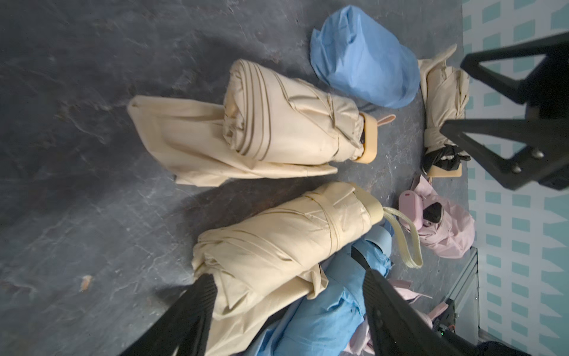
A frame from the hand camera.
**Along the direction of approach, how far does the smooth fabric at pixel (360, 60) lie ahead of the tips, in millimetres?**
Approx. 146 mm.

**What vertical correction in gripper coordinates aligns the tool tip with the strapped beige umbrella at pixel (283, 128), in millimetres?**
You'd move 51 mm up.

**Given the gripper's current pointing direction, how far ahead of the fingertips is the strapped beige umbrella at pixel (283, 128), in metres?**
0.075 m forward.

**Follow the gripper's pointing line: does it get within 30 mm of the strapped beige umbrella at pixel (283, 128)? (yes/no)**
no

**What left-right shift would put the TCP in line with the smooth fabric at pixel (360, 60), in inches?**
Around 2.7 in right.

